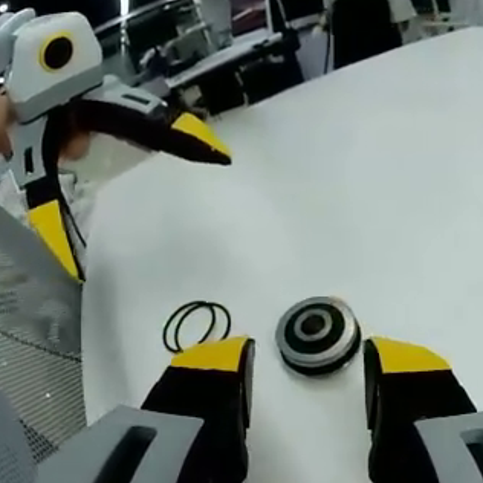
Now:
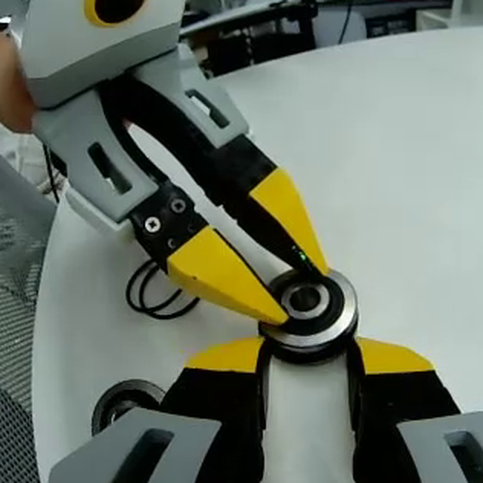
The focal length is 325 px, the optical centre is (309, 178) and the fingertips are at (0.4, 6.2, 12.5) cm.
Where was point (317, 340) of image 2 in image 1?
[324, 356]
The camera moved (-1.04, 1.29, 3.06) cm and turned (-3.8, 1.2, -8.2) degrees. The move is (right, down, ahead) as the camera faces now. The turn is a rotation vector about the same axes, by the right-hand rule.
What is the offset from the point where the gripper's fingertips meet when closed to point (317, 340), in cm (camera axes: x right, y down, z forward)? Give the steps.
In image 1: (324, 356)
Lens distortion: too large to triangulate
Estimated depth ≈ 11.3 cm
Right of the camera ≈ 0.3 cm
Down from the camera ≈ 6.2 cm
From the fingertips = (right, down, depth) - fingertips = (0.3, 6.2, 11.3) - (0.4, 6.2, 12.5) = (-0.1, 0.0, -1.2) cm
Between the fingers? yes
